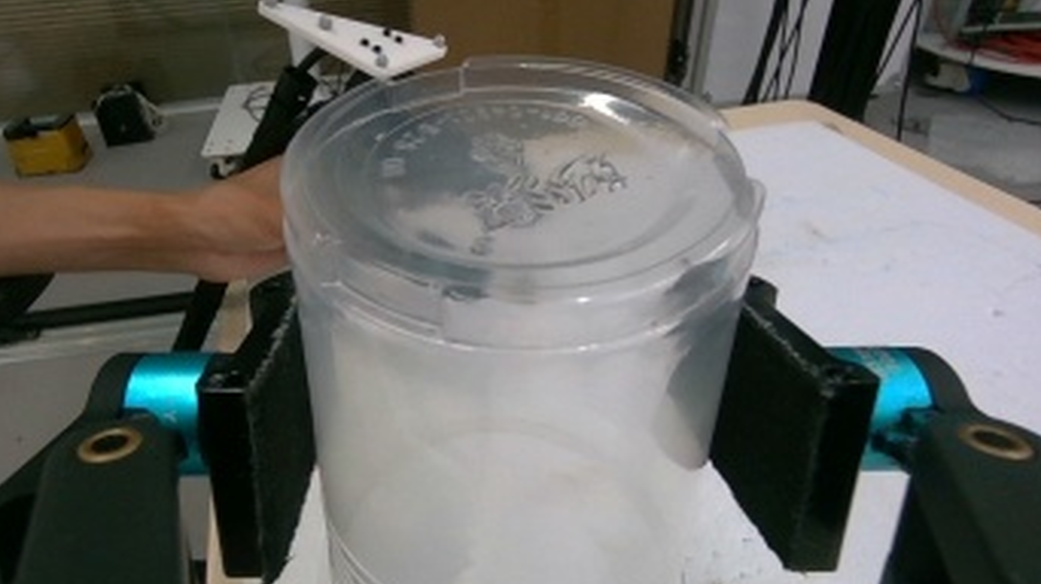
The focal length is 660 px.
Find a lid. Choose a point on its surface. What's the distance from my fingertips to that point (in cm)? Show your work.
Where the fingertips would meet: at (487, 320), depth ~ 11.2 cm
Lid: at (509, 180), depth ~ 8.0 cm
Ahead = object depth - fingertip depth = 8.0 - 11.2 = -3.2 cm
Right of the fingertips ~ 0.0 cm
Down from the fingertips ~ -1.9 cm
Distance = sqrt(ahead**2 + right**2 + down**2) = sqrt((-3.2)**2 + 0.0**2 + (-1.9)**2) = 3.7 cm
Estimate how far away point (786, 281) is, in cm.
40.0
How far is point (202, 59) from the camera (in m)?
2.493
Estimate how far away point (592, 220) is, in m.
0.074
